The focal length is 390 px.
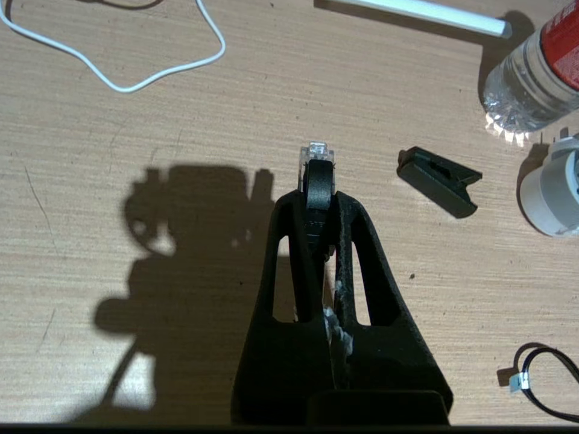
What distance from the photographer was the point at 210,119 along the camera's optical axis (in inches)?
10.62

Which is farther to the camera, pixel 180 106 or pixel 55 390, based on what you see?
pixel 180 106

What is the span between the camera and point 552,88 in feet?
0.89

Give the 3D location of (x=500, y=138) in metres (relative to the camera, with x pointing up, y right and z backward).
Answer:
(0.064, 0.171, -0.322)

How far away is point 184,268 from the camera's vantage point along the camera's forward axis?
0.24 m

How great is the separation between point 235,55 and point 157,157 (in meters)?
0.10

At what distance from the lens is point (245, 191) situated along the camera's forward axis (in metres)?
0.26

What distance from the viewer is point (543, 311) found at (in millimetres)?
283

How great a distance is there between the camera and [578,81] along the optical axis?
0.843 feet

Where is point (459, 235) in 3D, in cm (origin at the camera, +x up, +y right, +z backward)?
(-1.4, 12.5, -29.0)

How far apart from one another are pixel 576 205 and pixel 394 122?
135mm

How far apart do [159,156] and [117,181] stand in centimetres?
3.1

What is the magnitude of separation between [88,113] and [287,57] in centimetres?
14.7

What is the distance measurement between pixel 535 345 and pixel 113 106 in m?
0.33

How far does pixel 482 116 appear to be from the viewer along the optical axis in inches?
12.77

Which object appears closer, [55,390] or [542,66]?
[55,390]

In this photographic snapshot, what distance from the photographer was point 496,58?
0.34 metres

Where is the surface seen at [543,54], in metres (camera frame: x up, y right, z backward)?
(0.109, 0.170, -0.266)

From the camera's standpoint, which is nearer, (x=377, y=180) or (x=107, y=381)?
(x=107, y=381)

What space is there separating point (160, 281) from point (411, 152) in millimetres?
189

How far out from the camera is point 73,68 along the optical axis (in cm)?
25.5
